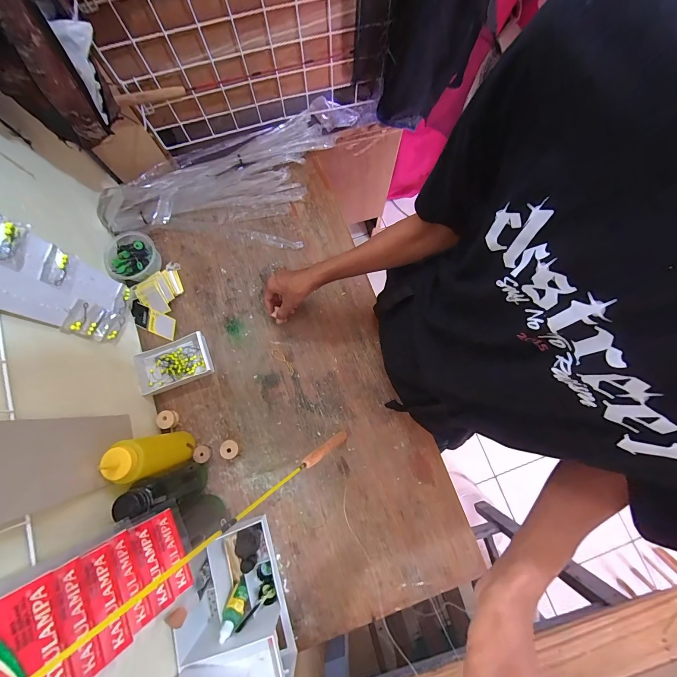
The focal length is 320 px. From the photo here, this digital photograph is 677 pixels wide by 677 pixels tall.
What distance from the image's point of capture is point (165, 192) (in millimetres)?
665

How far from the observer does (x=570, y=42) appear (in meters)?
0.193

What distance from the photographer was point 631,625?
1.538ft

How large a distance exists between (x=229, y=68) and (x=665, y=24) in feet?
2.314

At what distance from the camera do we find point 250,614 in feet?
1.698

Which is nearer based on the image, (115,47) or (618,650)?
(618,650)

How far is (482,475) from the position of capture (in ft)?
4.155

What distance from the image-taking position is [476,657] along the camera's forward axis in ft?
0.856

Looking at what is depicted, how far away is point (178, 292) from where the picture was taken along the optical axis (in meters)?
0.662

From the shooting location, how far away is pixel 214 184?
680mm

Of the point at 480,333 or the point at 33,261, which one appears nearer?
the point at 480,333

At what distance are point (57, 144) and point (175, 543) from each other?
0.762m

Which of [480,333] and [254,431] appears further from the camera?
[254,431]

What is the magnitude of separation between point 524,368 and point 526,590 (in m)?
0.198

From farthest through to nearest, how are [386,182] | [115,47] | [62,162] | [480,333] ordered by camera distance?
[386,182]
[62,162]
[115,47]
[480,333]

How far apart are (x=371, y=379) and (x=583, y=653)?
510 mm

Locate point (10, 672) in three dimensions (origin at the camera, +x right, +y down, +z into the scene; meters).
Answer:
(-0.246, 0.251, 0.237)

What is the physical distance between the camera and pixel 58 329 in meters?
0.460

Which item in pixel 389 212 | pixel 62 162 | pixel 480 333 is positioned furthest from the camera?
pixel 389 212

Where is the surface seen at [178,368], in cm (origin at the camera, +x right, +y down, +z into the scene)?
(-32.1, 6.0, 63.6)

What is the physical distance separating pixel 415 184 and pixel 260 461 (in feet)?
4.918

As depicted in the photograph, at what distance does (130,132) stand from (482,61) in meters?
0.688

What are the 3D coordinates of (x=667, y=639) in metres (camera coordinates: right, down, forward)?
(0.484, 0.442, 0.464)
